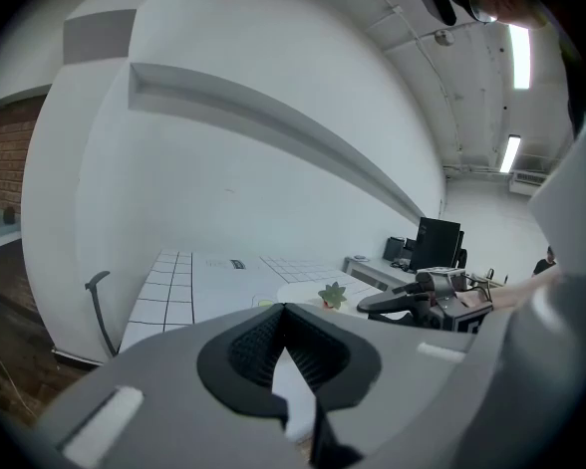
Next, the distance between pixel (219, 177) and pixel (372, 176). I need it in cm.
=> 112.0 centimetres.
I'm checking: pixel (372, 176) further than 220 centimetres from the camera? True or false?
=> False.
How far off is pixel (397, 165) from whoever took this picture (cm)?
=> 110.1 centimetres.
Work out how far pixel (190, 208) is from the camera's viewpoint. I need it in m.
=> 0.553 metres.
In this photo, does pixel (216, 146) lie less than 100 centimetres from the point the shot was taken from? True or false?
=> True.
